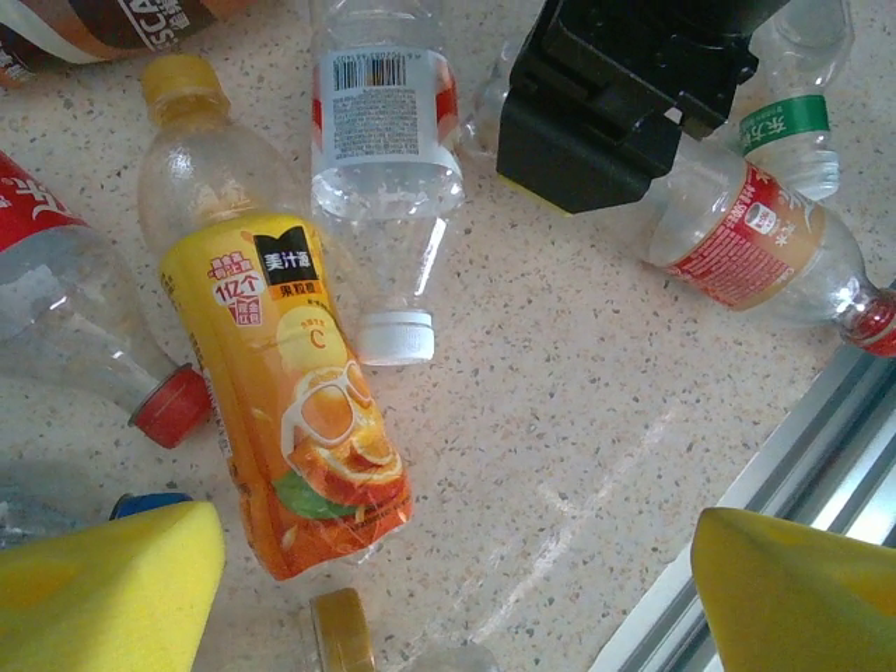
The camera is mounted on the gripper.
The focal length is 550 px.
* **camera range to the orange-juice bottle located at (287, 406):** 18.6 cm
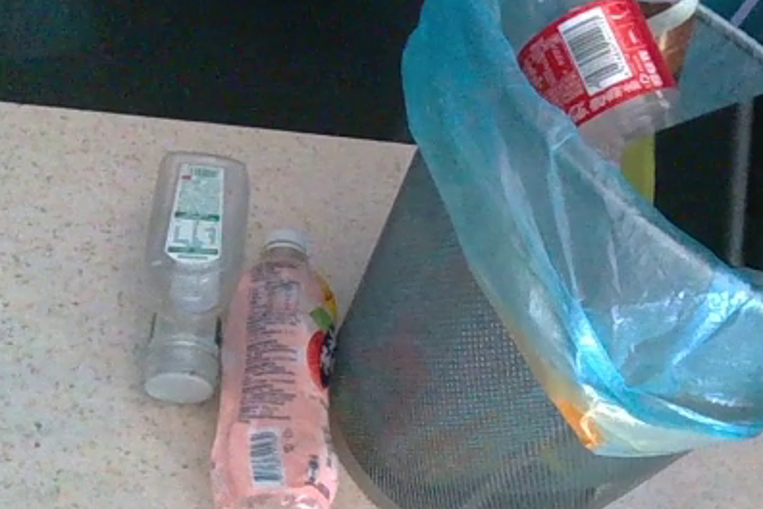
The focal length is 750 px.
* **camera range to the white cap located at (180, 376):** 42.6 cm
